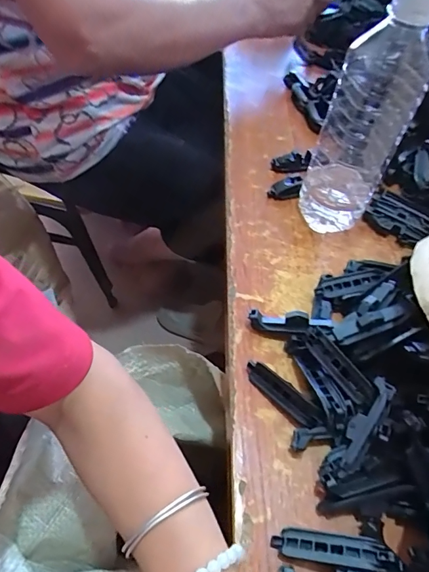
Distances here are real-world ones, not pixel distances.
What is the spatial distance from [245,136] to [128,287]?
25.11 inches

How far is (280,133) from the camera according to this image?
1.768 ft

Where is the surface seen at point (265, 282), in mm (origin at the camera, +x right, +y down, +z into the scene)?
(50, -3, 395)

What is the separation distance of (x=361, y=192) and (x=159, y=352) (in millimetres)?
255

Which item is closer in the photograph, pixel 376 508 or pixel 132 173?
pixel 376 508

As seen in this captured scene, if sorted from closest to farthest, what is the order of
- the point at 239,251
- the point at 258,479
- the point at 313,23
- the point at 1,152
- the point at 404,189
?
the point at 258,479, the point at 239,251, the point at 404,189, the point at 313,23, the point at 1,152

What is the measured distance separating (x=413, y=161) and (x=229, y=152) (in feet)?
0.692

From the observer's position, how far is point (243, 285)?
388 mm

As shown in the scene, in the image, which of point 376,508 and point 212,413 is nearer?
point 376,508

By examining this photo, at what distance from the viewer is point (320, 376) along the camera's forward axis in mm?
324

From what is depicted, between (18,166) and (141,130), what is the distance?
0.701 ft

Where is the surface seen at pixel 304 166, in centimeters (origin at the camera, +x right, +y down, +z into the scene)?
(10.5, -14.0, 48.7)

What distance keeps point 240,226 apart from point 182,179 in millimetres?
262

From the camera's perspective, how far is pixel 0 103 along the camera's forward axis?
2.028 feet

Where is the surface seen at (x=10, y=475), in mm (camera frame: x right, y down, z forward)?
(-148, 138, 289)

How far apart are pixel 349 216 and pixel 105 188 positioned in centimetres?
42.3

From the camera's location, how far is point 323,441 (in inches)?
11.82

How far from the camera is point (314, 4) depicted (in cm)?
56.7

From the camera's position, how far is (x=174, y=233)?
746mm

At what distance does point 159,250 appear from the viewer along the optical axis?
0.935 metres

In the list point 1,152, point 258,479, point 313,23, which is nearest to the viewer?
point 258,479

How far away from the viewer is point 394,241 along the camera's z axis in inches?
17.27

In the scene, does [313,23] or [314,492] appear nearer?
[314,492]
